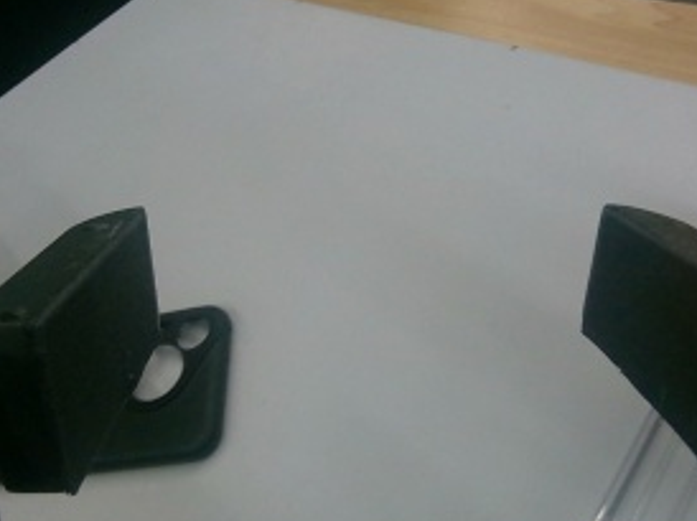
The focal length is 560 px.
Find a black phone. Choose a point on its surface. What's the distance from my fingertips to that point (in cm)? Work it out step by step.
Where the fingertips would meet: at (375, 280), depth: about 11.2 cm
Black phone: at (176, 402), depth: about 25.0 cm
Forward = object depth - fingertip depth = 25.0 - 11.2 = 13.8 cm
Right of the fingertips: about -7.9 cm
Down from the fingertips: about 6.4 cm
Straight-line distance = sqrt(forward^2 + right^2 + down^2) = sqrt(13.8^2 + (-7.9)^2 + 6.4^2) = 17.1 cm
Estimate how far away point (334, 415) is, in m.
0.238
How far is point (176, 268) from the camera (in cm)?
31.8
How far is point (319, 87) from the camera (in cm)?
38.7
